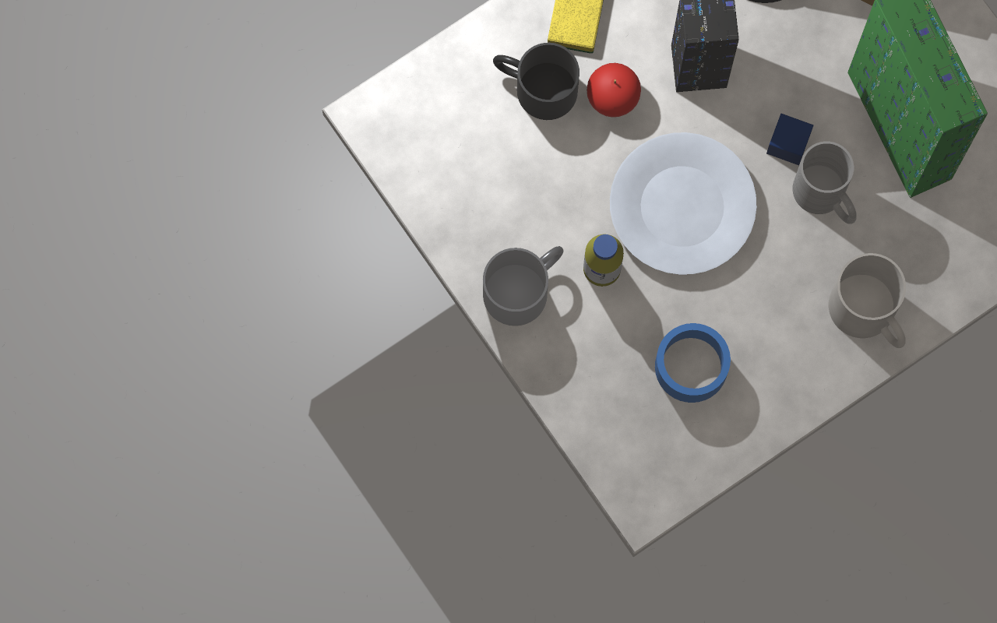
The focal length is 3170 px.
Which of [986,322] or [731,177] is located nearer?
[731,177]

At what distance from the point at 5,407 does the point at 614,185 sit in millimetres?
1087

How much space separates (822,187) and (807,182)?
110 mm

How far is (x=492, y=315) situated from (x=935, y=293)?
57.2 cm

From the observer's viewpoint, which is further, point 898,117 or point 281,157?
point 281,157

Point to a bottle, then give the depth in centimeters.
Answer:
(603, 260), 399.3 centimeters

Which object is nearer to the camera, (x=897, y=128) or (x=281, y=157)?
(x=897, y=128)

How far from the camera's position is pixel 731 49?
13.070ft

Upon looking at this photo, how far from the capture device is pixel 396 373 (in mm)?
4680

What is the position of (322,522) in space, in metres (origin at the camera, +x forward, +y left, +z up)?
(4.630, 0.258, -0.308)

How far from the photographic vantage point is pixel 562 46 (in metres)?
4.075

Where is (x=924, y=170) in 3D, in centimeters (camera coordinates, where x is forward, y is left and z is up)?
(399.0, -53.7, 17.7)

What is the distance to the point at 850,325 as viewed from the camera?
4.025 metres

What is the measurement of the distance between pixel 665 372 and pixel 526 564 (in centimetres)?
69.1

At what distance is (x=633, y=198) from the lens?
410.7cm

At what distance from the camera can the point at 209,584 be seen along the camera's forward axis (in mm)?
4609

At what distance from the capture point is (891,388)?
467.7 centimetres

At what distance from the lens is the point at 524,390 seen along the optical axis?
13.316 ft
